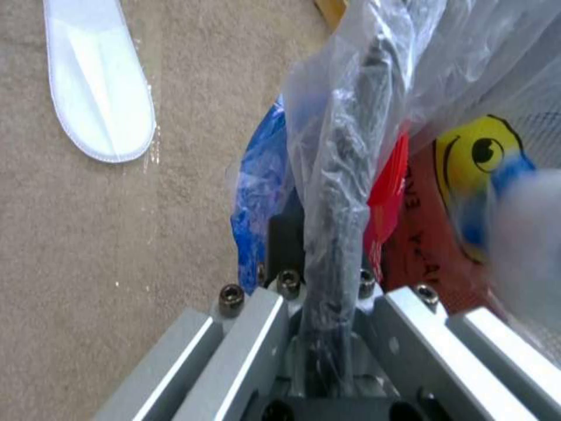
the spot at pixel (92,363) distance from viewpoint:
28.5 cm.
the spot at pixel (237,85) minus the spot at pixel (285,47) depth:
-10.7 cm.
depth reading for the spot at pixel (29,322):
26.8 cm.
